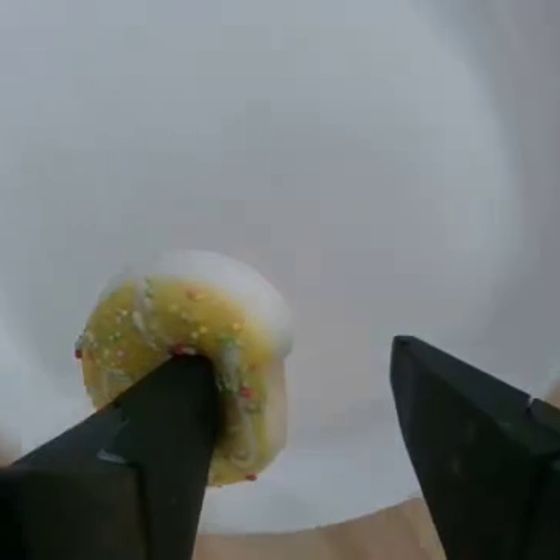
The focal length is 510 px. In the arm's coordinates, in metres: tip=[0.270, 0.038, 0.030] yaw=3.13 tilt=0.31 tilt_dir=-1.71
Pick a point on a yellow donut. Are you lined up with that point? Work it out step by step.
Yellow donut: at (187, 316)
Going straight down, the gripper lands at: (299, 336)
Error right in the picture ≈ -0.026 m
Error up in the picture ≈ 0.013 m
Picture right, in the arm's axes = (cos(yaw), sin(yaw)) = (cos(3.13), sin(3.13)) = (-1.000, 0.012)
Picture up, in the arm's axes = (-sin(yaw), cos(yaw)) = (-0.012, -1.000)
Move = error right * picture right + error up * picture up = -0.026 * (-1.000, 0.012) + 0.013 * (-0.012, -1.000) = (0.026, -0.013) m
Goal = tip + move = (0.270, 0.038) + (0.026, -0.013) = (0.296, 0.025) m
Length of the move = sqrt(0.026^2 + (-0.013)^2) = 0.029 m
Lined up (within 0.02 m)? 0.029 >= 0.02, so no
